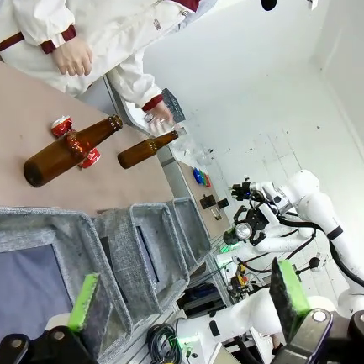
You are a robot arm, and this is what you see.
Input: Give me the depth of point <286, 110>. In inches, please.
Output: Estimated at 142 inches.
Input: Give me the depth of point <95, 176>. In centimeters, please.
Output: It's 72 centimeters away.
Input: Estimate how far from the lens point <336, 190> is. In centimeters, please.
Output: I'd say 343 centimeters.
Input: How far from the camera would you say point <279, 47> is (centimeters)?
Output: About 287 centimeters from the camera.
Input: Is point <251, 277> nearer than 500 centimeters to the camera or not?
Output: yes
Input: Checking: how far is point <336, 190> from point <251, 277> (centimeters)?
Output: About 162 centimeters.
